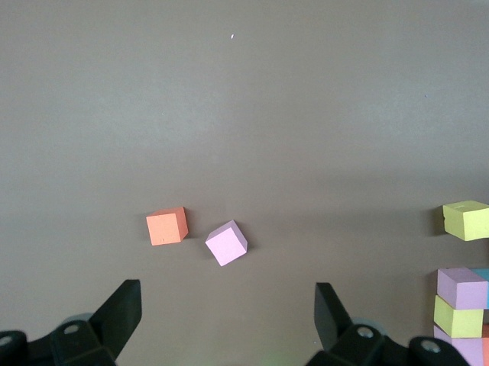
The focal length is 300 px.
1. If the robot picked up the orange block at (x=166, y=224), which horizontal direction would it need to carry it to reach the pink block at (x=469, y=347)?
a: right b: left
a: right
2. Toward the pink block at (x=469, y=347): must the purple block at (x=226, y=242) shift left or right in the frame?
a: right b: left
a: right
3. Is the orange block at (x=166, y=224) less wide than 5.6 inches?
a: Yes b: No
a: Yes
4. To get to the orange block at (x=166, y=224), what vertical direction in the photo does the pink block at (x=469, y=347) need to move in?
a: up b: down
a: up
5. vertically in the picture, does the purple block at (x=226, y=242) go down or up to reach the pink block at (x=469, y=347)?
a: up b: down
b: down
